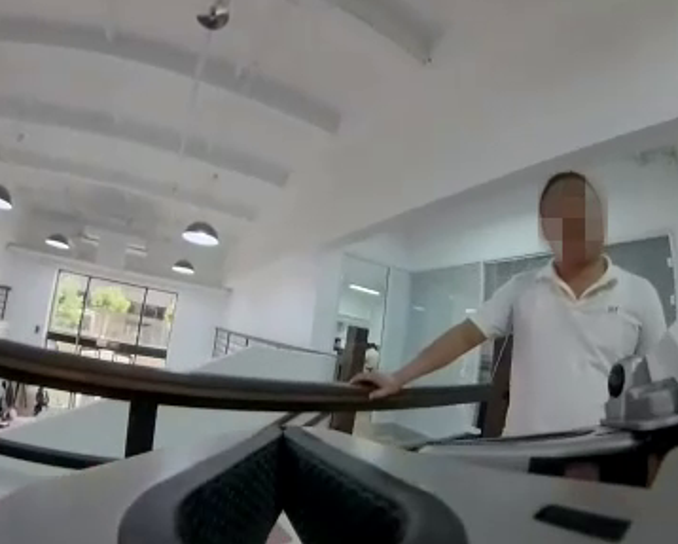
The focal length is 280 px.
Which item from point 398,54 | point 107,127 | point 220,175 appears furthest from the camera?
point 220,175

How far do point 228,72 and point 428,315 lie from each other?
3.48 m

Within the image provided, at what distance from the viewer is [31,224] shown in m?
3.26

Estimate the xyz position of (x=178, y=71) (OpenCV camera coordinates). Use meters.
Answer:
(-1.291, -1.772, 1.937)

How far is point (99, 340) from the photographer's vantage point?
3.73 m

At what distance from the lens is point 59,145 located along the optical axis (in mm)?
2504

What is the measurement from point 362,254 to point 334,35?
2.35 m

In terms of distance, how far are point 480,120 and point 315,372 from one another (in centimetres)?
207.1

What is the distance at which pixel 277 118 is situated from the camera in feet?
8.95

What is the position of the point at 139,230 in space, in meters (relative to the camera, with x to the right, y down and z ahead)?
(-3.479, -0.792, 4.246)

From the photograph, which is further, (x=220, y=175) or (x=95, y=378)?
(x=220, y=175)

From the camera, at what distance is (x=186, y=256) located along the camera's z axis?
15.215ft

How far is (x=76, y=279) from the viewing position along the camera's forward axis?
3654mm

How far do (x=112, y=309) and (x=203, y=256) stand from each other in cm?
189.5

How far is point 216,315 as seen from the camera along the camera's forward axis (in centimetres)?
480.6

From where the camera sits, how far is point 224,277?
196.57 inches

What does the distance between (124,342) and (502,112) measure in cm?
563.1

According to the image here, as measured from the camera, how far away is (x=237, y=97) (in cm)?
242.4

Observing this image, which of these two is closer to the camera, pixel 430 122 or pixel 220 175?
pixel 430 122

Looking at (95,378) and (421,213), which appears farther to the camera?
(421,213)

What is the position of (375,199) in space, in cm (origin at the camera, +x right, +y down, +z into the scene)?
(30.7, -58.5, 232.9)

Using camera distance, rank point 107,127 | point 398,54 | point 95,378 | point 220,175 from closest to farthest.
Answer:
point 95,378 < point 398,54 < point 107,127 < point 220,175

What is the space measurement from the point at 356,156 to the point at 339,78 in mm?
712
